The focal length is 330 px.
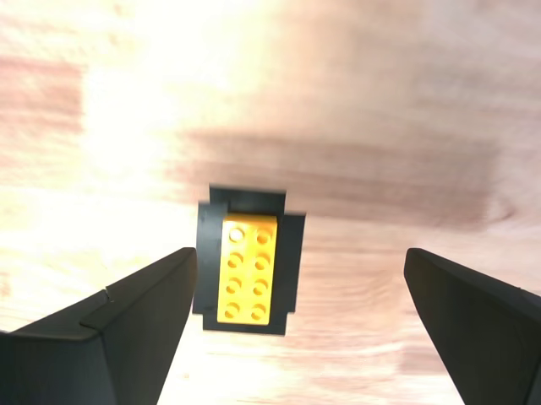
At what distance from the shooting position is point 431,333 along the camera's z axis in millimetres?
91

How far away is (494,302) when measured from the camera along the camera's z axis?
2.76 inches

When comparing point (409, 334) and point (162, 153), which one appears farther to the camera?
point (409, 334)

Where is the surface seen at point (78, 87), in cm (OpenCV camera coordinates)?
(-12.2, -7.1, 20.4)

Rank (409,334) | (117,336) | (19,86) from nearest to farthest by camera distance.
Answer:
(117,336) < (19,86) < (409,334)

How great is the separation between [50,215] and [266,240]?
0.144 meters

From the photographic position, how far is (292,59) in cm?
20.6

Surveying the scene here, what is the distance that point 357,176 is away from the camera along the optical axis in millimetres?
220

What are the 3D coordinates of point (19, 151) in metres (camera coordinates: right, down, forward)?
(-0.163, -0.032, 0.209)

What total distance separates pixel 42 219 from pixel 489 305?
0.247m

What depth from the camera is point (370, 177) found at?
22.0 cm

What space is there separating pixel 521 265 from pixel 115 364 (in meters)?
0.269

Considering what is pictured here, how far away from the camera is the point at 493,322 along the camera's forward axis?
70 millimetres

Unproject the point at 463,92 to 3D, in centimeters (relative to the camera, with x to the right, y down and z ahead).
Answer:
(12.1, -7.1, 21.3)

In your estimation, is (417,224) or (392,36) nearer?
(392,36)

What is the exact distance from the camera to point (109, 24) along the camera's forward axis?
0.199 metres

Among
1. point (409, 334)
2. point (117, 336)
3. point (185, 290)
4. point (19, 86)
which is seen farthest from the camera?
point (409, 334)

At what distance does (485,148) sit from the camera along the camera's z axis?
0.721ft

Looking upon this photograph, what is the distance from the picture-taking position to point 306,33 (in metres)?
0.204

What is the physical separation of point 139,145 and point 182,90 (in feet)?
0.145

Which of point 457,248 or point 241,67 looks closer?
point 241,67

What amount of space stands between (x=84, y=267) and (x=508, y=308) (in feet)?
0.776

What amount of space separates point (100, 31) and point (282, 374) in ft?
0.846
